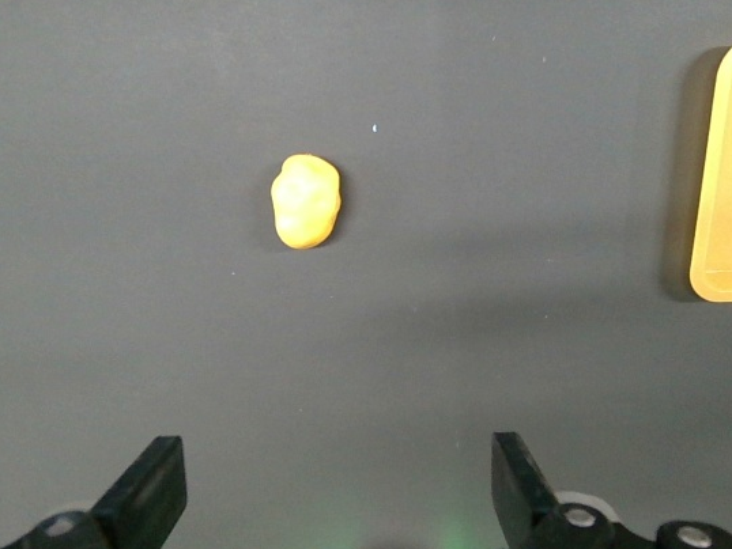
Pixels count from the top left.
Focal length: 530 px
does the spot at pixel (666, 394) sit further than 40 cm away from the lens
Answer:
yes
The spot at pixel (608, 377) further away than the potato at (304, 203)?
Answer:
yes
